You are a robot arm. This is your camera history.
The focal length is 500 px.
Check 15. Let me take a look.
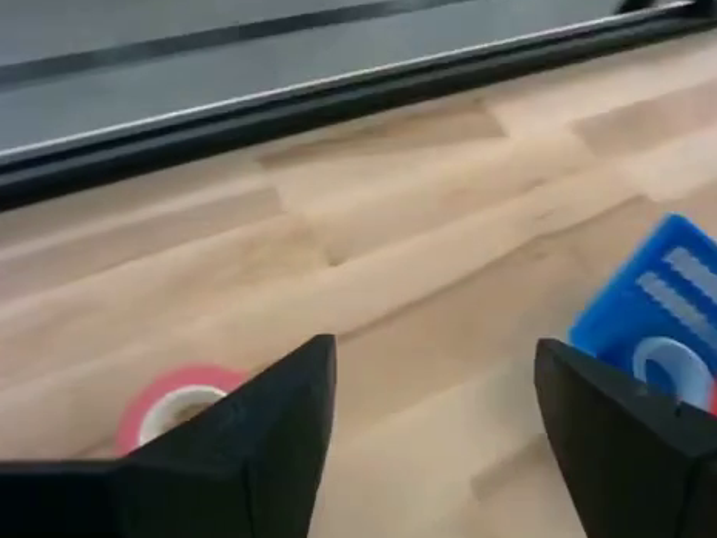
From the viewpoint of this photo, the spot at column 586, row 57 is 0.406 m away.
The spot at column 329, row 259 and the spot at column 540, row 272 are 0.128 m apart.
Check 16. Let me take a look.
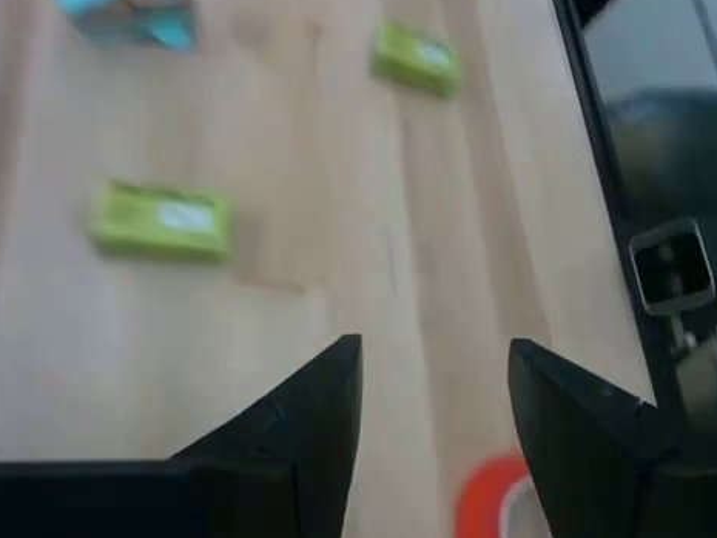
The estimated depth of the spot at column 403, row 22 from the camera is 0.299 m.
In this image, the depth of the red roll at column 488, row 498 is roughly 0.209 m.
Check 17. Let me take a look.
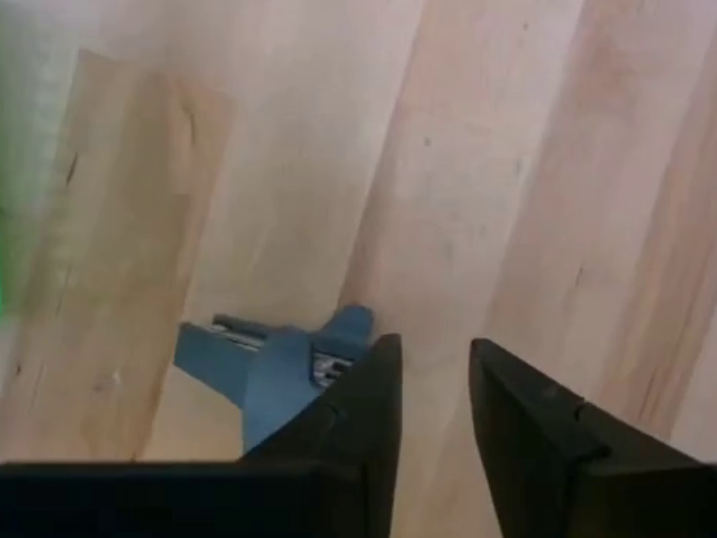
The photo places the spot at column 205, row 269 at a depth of 0.147 m.
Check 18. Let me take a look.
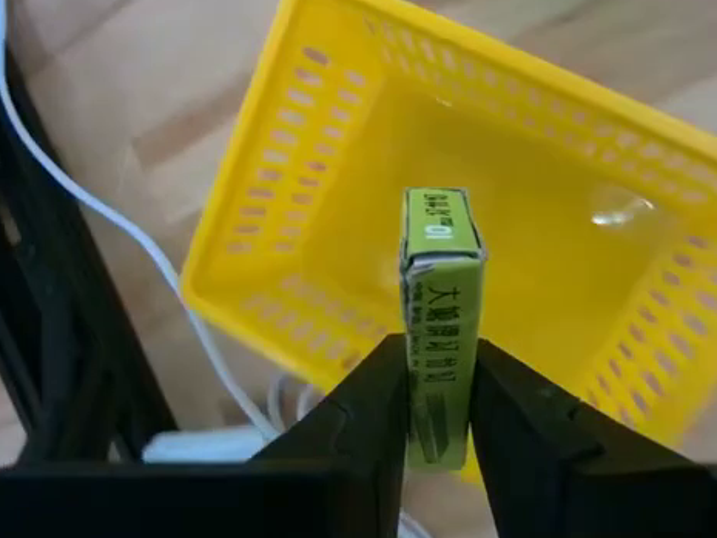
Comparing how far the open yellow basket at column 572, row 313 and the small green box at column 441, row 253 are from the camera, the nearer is the small green box.
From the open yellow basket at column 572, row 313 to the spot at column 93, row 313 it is 0.212 m.
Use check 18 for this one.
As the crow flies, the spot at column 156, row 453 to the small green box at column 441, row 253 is 0.204 m.
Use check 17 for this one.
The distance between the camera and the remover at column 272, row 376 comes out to 0.120 m.
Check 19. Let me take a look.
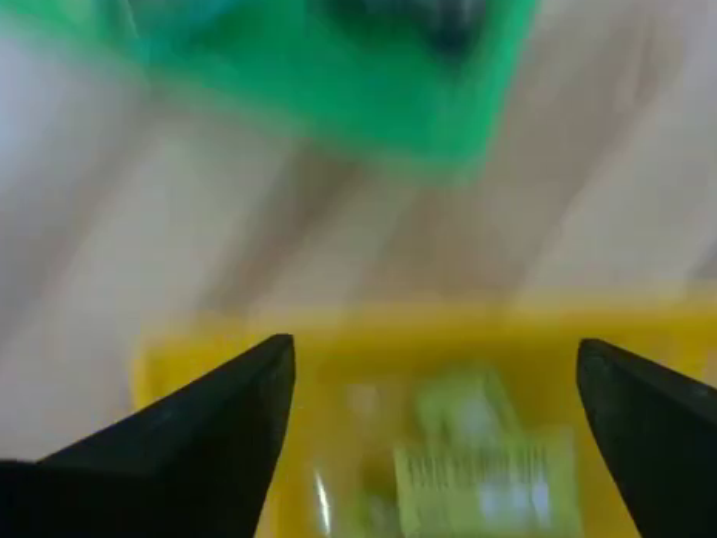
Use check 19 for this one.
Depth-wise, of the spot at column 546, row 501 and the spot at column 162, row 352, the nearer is the spot at column 546, row 501.
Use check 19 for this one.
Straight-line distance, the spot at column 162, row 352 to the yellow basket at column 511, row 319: 0.121 m.
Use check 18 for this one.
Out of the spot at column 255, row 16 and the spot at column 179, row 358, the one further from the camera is the spot at column 179, row 358.
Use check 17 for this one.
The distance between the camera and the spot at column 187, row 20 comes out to 0.138 m.
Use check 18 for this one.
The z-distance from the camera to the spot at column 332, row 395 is 0.078 m.
